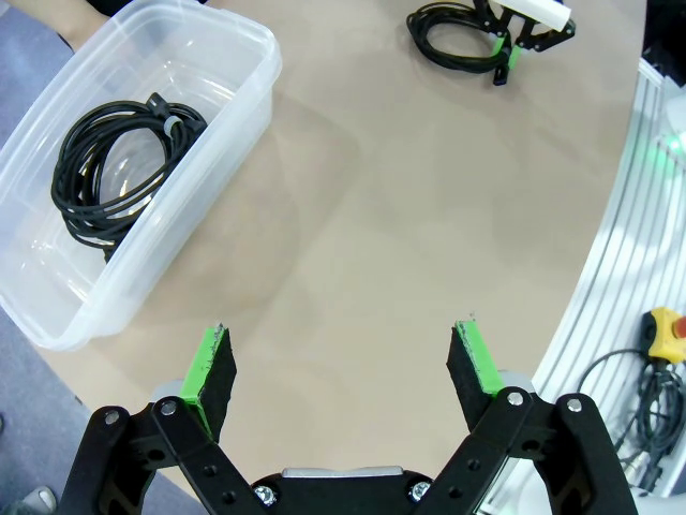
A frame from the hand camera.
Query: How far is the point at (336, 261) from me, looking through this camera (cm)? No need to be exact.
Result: 37cm
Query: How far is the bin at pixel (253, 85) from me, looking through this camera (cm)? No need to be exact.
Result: 29cm
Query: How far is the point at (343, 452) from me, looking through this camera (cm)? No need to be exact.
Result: 34cm
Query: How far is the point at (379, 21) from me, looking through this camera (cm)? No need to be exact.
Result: 44cm
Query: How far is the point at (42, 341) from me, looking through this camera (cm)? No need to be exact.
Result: 23cm
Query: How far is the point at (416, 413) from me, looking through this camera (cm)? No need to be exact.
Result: 35cm
